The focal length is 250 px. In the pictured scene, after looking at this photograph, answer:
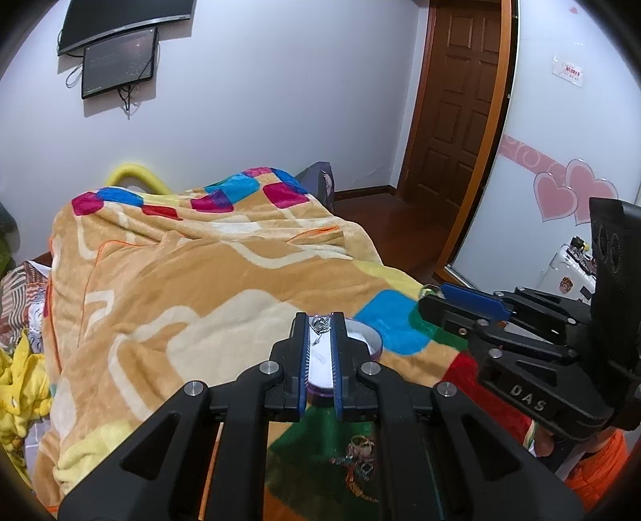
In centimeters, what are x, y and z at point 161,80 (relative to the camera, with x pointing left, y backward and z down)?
(78.2, -77.2, -87.2)

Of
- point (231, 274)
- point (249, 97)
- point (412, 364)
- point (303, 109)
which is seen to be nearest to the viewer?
point (412, 364)

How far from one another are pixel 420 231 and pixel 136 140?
1.926 m

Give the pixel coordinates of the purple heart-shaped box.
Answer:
(370, 341)

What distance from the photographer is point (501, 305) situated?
5.13 inches

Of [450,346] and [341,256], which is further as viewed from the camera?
[341,256]

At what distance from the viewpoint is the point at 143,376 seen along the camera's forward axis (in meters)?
0.192

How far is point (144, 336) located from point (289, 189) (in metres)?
0.575

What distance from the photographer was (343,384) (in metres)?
0.074

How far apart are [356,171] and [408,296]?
5.630ft

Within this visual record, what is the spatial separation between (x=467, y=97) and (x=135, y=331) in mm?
2060

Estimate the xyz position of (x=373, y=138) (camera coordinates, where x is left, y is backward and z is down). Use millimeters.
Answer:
(-422, -1770, -956)

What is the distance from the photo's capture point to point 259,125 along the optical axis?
1241 millimetres

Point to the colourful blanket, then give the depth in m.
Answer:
(180, 289), 0.284 m

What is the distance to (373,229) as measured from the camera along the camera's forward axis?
166.8 cm

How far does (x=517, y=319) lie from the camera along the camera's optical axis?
129mm

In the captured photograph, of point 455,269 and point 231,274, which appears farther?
point 455,269

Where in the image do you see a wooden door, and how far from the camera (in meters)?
(457, 104), 1.353 meters

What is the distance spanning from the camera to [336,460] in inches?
6.27

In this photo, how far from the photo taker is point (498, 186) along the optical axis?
2.852ft
